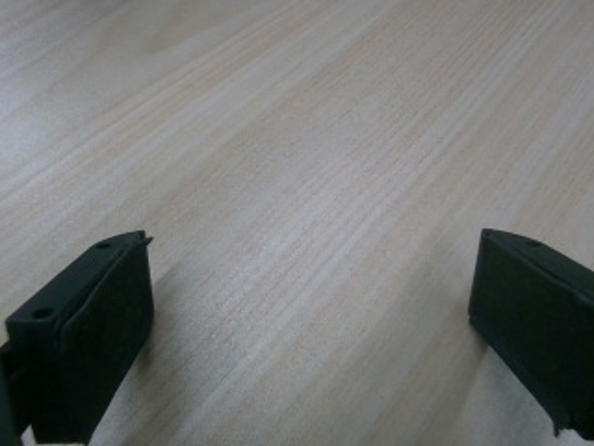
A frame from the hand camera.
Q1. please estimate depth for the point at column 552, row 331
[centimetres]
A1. 6.8 cm.

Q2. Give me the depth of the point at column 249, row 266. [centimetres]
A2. 10.8 cm.

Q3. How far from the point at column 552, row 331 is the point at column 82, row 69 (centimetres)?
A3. 15.9 cm.

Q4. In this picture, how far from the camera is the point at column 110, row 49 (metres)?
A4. 0.148 m.

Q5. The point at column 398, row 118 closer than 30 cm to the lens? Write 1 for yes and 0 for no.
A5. 1

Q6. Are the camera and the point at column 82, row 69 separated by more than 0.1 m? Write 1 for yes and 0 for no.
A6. 1

